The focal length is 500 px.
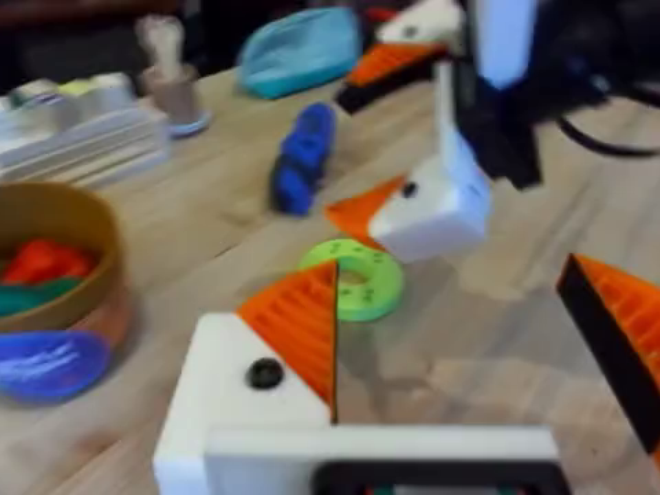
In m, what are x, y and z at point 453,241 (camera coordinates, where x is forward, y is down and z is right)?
(0.258, -0.003, 0.063)

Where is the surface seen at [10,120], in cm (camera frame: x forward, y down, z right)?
(47.3, -12.0, -30.3)

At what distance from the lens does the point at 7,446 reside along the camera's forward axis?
0.312 m

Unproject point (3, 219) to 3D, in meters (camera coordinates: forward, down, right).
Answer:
(0.361, -0.020, -0.236)

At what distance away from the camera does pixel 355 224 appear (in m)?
0.293

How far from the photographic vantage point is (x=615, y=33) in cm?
23.0

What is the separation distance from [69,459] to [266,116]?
48.9 cm

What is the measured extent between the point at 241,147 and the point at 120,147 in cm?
13.9

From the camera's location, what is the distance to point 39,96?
19.29 inches

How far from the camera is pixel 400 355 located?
1.294 feet

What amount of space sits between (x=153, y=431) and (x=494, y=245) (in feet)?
1.178

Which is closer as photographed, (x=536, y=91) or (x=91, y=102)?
(x=536, y=91)

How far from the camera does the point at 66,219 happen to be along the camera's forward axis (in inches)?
14.70

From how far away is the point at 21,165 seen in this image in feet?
1.532

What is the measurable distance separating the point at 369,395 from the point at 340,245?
0.477 ft

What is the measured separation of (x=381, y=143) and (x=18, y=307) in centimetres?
47.2

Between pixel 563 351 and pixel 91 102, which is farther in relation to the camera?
pixel 91 102

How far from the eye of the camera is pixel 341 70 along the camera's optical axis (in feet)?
2.582

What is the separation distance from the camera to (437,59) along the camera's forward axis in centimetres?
32.1

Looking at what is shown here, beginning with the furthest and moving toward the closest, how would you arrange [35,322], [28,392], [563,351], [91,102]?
[91,102], [563,351], [28,392], [35,322]

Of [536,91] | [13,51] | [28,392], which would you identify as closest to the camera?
[536,91]

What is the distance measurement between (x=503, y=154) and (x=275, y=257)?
256mm

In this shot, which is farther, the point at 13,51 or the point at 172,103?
the point at 13,51
